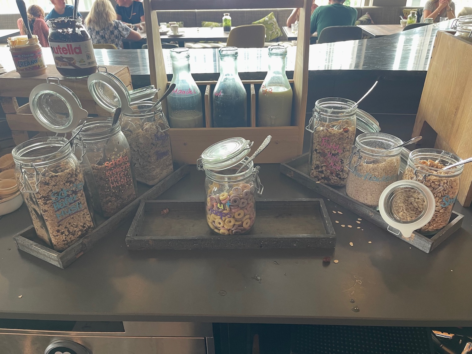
the grey wooden tray seen at 262,234 maximum length: 16.4 inches
the glass jar of muesli seen at 53,190 physical width: 4.7 inches
estimated width of the glass jar of fruit loops cereal seen at 230,186: 4.3 inches
